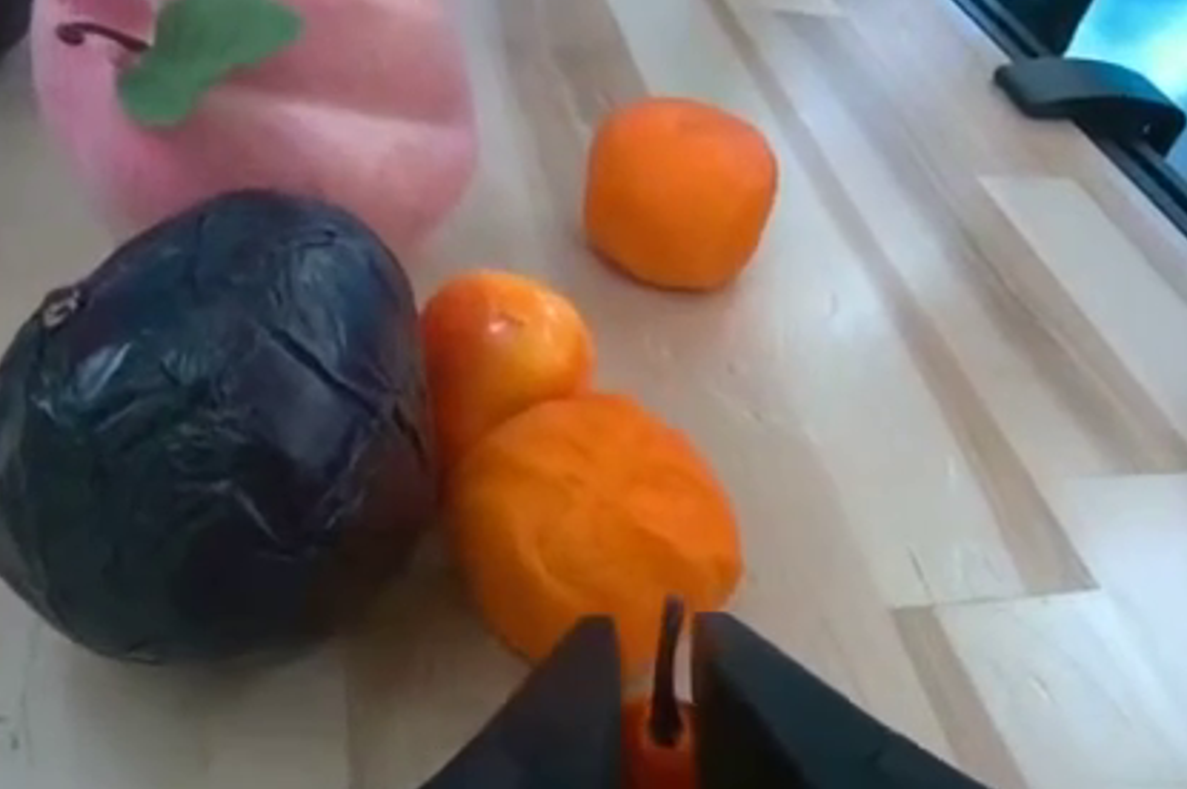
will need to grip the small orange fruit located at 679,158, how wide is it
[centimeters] It's about 4.0 cm across.
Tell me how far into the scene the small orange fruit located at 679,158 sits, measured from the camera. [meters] Close to 0.194 m.
